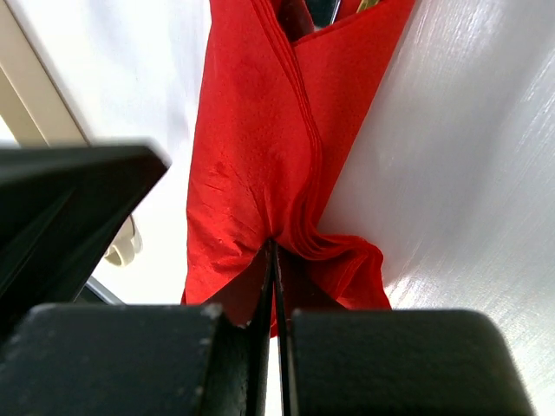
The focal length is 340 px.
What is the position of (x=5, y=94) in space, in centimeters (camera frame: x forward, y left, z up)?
(21.4, 17.4, 7.2)

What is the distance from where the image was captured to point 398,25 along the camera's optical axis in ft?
0.27

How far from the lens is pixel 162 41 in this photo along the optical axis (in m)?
0.13

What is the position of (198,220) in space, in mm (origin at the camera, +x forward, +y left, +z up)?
(148, 35, -6)

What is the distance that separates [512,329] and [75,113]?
0.776 feet

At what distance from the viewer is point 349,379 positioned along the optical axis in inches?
1.18

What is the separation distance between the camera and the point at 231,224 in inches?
5.43

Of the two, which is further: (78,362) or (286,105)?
(286,105)

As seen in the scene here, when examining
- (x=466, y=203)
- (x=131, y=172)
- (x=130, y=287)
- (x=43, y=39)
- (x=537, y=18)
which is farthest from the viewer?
(x=130, y=287)

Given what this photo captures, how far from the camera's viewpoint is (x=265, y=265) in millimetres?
113

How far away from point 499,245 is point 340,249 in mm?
47

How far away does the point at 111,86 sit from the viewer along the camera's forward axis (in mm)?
167

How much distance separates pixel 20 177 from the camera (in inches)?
3.81

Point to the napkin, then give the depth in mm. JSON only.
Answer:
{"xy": [251, 156], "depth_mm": 118}

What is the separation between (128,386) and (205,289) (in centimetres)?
13.5

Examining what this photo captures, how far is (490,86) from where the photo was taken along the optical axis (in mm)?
80

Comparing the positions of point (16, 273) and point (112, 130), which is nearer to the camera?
point (16, 273)

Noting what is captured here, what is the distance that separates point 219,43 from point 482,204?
9.2 centimetres
